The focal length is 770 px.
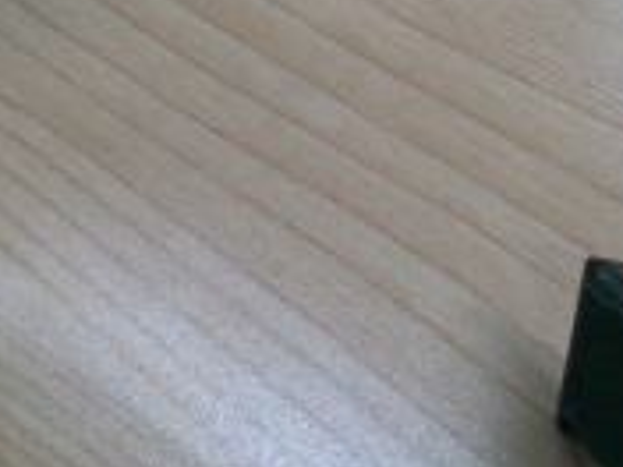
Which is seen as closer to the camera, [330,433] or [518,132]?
[330,433]

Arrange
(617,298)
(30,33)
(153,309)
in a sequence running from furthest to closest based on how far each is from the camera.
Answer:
(30,33)
(153,309)
(617,298)

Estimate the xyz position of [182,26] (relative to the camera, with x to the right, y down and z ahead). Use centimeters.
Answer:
(-2.3, -3.6, 13.3)

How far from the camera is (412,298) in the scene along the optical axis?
113 millimetres

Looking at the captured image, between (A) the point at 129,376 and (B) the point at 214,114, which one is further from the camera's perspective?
(B) the point at 214,114

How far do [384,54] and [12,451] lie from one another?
8.8cm

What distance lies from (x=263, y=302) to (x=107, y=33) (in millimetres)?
57

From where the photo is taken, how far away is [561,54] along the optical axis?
0.14m

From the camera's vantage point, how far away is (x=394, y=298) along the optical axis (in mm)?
113

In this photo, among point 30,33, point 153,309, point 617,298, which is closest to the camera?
point 617,298

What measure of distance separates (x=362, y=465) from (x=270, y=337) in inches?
0.81

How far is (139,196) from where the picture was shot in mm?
115

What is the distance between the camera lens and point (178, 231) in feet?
0.37

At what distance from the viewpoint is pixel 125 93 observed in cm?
12.5

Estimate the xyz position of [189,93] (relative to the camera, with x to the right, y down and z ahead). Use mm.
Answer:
(-20, -23, 126)

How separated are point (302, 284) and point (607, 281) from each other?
4.1cm

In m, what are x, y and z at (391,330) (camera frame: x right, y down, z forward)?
(0.011, 0.014, 0.110)

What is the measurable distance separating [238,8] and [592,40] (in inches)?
2.41

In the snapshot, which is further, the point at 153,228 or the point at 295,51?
the point at 295,51

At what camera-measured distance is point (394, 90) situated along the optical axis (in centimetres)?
13.2

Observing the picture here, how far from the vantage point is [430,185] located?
12.3 centimetres

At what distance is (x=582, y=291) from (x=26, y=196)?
0.08 metres

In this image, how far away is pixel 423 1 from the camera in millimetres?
143
